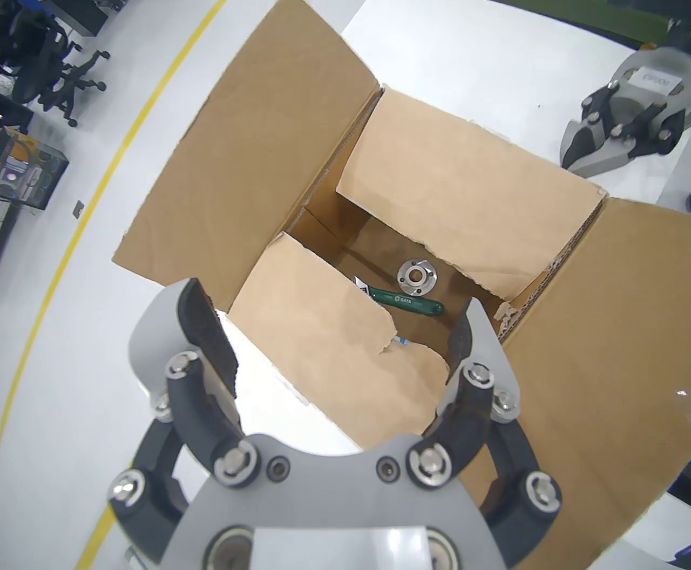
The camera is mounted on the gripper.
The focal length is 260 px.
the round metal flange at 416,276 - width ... 6 centimetres
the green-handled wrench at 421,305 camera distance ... 37 centimetres
